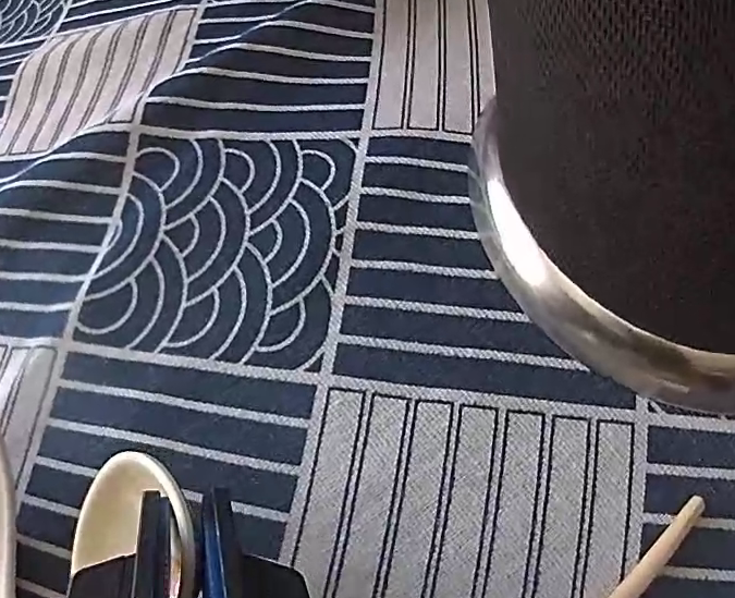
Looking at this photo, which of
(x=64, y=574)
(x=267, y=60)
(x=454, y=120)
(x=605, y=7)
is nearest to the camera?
(x=605, y=7)

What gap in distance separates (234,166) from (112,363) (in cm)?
6.8

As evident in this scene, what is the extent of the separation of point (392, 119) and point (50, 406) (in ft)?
0.407

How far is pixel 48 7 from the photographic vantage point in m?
0.267

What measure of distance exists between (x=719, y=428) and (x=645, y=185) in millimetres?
62

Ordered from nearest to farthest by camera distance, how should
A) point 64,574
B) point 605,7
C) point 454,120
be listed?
point 605,7
point 64,574
point 454,120

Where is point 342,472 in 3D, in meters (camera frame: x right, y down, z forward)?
(-0.005, 0.037, 0.142)

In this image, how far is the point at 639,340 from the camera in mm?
138

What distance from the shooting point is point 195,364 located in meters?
0.160

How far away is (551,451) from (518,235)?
49 mm

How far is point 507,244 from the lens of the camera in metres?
0.158

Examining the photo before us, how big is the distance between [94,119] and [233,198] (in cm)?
7.3

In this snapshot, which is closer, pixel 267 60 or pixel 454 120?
pixel 454 120

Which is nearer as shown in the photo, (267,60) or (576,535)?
(576,535)

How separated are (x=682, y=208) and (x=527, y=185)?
4.3 centimetres

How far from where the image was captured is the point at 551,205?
136 millimetres

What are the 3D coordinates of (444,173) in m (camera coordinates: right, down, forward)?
(0.022, -0.033, 0.178)

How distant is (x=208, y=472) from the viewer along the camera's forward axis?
146 millimetres

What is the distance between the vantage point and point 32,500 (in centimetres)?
14.8

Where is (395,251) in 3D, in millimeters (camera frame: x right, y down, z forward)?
(7, -12, 168)

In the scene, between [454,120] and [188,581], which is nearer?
[188,581]

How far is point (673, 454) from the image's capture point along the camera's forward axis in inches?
5.24

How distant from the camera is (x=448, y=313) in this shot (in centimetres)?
15.8
